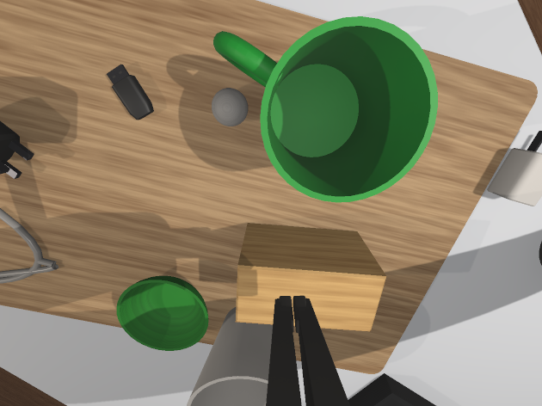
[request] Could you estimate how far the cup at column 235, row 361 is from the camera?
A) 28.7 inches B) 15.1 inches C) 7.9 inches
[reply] C)
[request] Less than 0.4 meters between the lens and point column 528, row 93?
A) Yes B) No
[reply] A)
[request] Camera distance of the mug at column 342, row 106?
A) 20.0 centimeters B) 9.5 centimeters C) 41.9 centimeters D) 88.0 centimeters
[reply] A)
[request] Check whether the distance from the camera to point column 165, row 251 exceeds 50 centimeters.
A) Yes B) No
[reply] B)
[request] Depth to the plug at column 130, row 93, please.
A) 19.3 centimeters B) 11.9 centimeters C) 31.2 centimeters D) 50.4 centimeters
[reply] A)
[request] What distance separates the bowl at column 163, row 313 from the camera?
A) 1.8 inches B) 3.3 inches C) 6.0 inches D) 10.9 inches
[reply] D)
